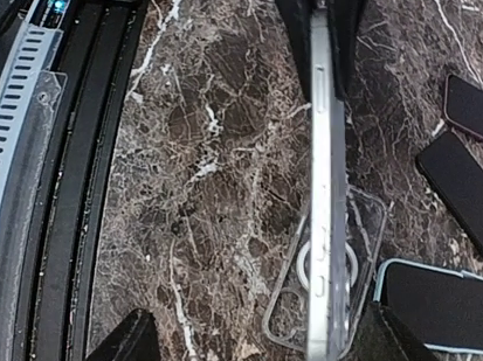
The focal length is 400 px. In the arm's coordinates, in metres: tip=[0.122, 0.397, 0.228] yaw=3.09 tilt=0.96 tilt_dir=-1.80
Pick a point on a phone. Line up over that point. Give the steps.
Phone: at (453, 172)
Going straight down, the gripper lands at: (193, 324)
Gap right in the picture ≈ 0.257 m
Gap up in the picture ≈ 0.141 m
Picture right, in the arm's axes = (cos(yaw), sin(yaw)) = (cos(3.09), sin(3.09)) = (-0.999, 0.052)
Picture up, in the arm's axes = (-sin(yaw), cos(yaw)) = (-0.052, -0.999)
Move = gap right · picture right + gap up · picture up = 0.257 · (-0.999, 0.052) + 0.141 · (-0.052, -0.999) = (-0.264, -0.127) m
New position = tip + move = (0.122, 0.397) + (-0.264, -0.127) = (-0.142, 0.270) m
Distance to move = √((-0.264)² + (-0.127)²) = 0.293 m
Lined up before the move (within 0.02 m)? 0.293 ≥ 0.02, so no
